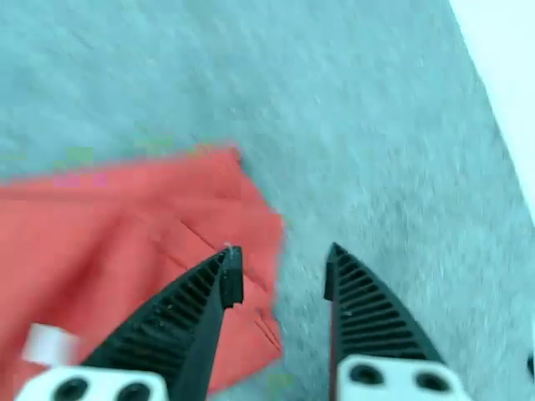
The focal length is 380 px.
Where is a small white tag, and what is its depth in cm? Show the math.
Pixel: (46, 342)
Endpoints: (26, 340), (75, 353)
Span in pixels = sqrt((75 - 26)**2 + (353 - 340)**2) = 51 px
Actual span ~ 2.5 cm
Distance from the camera = focal length * actual span / span in pixels = 380 * 2.5 / 51 = 18.6 cm
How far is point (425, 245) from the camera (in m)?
0.338
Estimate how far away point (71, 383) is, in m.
0.073
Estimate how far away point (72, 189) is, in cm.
22.2
